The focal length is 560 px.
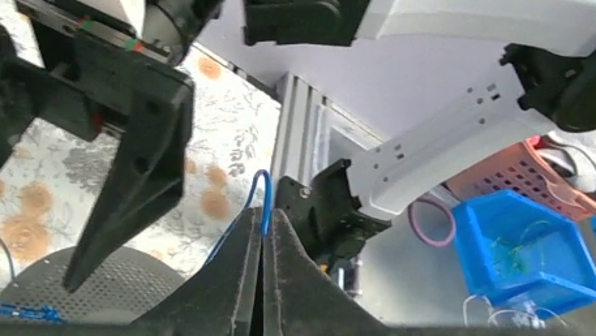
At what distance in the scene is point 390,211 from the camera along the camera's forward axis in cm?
57.4

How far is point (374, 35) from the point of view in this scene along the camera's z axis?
1.139 ft

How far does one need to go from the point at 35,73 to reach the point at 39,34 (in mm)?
21

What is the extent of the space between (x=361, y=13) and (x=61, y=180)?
1.166 feet

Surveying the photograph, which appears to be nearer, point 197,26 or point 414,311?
point 197,26

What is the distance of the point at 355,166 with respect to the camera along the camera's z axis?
23.07 inches

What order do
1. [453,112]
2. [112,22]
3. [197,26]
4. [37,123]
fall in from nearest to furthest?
[112,22]
[197,26]
[453,112]
[37,123]

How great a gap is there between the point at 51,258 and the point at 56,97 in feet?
0.584

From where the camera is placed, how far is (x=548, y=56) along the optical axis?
43.8 centimetres

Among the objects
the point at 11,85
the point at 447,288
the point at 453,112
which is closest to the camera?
the point at 11,85

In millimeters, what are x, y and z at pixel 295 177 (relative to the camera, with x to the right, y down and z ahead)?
(-5, 13, 770)

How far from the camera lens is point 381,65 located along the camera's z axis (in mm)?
875

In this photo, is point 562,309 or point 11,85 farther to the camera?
point 562,309

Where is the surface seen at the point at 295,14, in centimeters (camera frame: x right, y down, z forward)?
(-0.2, -8.6, 31.2)

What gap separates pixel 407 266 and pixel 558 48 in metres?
0.488

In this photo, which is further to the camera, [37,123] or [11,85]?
[37,123]

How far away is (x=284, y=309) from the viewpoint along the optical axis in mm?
81

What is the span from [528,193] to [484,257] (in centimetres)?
17.3

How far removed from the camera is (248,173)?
717 mm

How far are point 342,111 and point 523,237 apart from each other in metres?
0.408

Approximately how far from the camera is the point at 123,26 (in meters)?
0.244

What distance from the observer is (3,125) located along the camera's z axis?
0.291m

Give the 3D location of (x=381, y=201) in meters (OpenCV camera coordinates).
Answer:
(0.082, 0.032, 0.561)
